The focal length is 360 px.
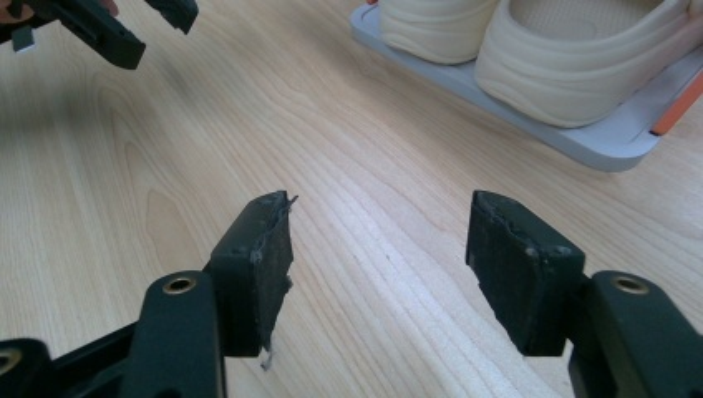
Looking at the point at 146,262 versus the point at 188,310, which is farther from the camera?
the point at 146,262

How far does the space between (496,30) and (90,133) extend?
0.308 meters

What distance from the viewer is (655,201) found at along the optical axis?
0.192m

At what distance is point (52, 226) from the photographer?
241mm

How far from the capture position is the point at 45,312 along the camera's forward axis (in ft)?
0.677

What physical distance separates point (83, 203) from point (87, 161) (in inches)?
1.61

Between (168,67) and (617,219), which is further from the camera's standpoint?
(168,67)

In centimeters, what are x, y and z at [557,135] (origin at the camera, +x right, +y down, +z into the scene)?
(12.2, -3.7, 21.2)

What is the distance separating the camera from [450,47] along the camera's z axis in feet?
0.788

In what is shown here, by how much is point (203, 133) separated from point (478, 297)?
0.721 feet

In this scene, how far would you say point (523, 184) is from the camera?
0.209 meters

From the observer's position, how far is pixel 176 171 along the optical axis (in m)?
0.253

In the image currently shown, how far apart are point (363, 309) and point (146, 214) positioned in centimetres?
15.7

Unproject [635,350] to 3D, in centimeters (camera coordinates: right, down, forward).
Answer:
(4.2, 2.2, 5.2)

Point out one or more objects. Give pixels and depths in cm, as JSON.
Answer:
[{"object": "cream slippers", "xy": [572, 57], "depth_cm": 17.7}]

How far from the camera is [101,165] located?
0.874ft

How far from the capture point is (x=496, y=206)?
0.292ft
